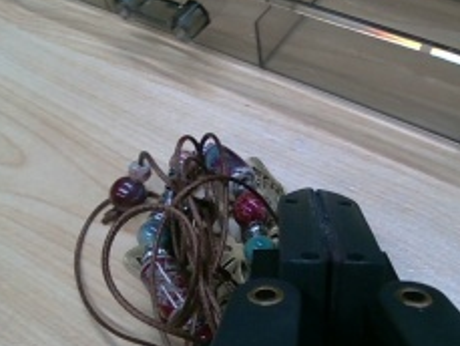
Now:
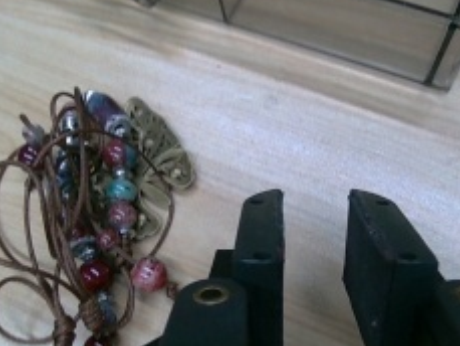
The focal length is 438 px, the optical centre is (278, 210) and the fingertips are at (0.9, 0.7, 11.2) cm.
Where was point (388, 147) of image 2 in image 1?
[421, 203]
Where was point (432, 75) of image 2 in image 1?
out of view
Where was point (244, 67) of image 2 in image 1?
[273, 109]
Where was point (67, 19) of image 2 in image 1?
[104, 49]
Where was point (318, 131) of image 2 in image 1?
[345, 179]
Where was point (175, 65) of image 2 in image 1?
[203, 100]
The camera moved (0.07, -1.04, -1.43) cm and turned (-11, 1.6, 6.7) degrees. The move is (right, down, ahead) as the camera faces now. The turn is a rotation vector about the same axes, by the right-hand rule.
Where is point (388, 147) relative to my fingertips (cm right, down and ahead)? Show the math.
Same point in image 1: (421, 203)
Lens distortion: small
With the camera's turn undone = (421, 203) rotated by (11, -1.6, -6.7) degrees = (404, 102)
Parallax in y = 102 - 147 = -45 px
Pixels from centre = 102 - 210 = -108 px
Depth = (focal length × move down - pixels from centre × move ahead) / parallax = (438 × (-1.04) - (-108) × (-1.43)) / (-45) = (-455.52 - 154.44) / (-45) = -609.96 / (-45) = 13.6 cm
Right of the camera = (x - centre x) × depth / focal length = (388 - 278) × 13.6 / 438 = 3.4 cm
Down from the camera = (y - centre y) × depth / focal length = (147 - 210) × 13.6 / 438 = -2.0 cm
Offset = (right, down, depth) - fingertips = (3.4, -2.0, 13.6) - (0.9, 0.7, 11.2) = (2.5, -2.7, 2.4) cm
Would closing now pinch that exact spot? no
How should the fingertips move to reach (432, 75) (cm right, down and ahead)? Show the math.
Same point in image 1: out of view, so can't triangulate
Estimated depth ≈ 13.4 cm
Right of the camera = (x - centre x) × depth / focal length = (432 - 278) × 13.4 / 438 = 4.7 cm
Down from the camera = (y - centre y) × depth / focal length = (75 - 210) × 13.4 / 438 = -4.1 cm
Offset = (right, down, depth) - fingertips = (4.7, -4.1, 13.4) - (0.9, 0.7, 11.2) = (3.8, -4.8, 2.2) cm
Would closing now pinch that exact spot? no
